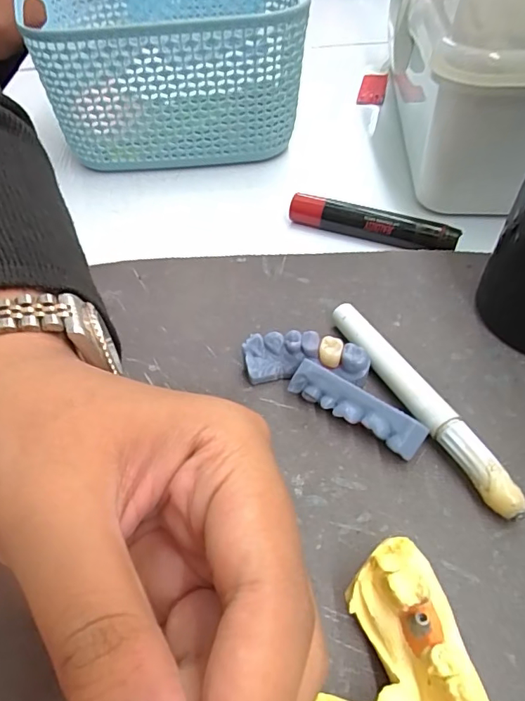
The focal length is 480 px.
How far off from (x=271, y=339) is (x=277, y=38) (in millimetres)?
178

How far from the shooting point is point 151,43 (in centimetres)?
26.9

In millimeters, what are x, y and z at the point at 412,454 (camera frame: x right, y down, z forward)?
(53, 37, 172)

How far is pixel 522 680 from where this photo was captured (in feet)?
0.427

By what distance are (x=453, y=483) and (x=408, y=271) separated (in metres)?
0.116

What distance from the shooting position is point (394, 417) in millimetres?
175

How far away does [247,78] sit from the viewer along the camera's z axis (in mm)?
289

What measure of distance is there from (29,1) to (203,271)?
8.32 inches

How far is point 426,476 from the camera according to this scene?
17.3 cm

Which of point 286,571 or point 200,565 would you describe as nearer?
point 286,571

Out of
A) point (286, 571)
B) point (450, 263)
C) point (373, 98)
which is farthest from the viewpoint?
point (373, 98)

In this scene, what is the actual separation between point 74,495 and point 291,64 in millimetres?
284

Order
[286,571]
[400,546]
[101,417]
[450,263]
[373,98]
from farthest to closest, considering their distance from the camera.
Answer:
[373,98], [450,263], [400,546], [101,417], [286,571]

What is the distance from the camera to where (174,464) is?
0.334 ft

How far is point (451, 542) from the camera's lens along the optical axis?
0.512 feet

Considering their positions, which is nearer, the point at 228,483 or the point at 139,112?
the point at 228,483

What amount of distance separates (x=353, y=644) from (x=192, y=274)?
17.9cm

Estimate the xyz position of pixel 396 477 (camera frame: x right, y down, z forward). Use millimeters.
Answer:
(48, 46, 173)

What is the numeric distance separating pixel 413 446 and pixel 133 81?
0.252 meters

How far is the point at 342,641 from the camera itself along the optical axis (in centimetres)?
13.7

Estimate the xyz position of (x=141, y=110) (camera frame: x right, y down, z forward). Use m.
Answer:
(-0.072, -0.141, 0.295)

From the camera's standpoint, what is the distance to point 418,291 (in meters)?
0.240

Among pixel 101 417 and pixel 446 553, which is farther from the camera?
pixel 446 553
